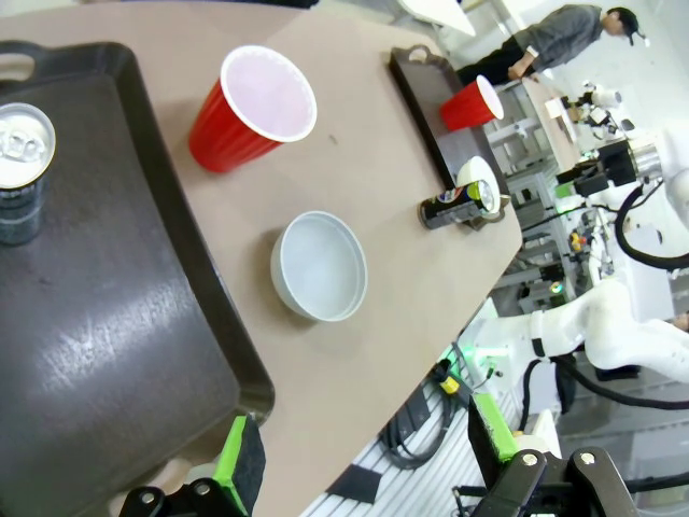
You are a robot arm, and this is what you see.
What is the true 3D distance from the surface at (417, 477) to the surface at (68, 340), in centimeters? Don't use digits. eighty-three centimetres
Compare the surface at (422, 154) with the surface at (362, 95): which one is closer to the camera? the surface at (362, 95)
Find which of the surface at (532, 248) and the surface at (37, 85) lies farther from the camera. the surface at (532, 248)
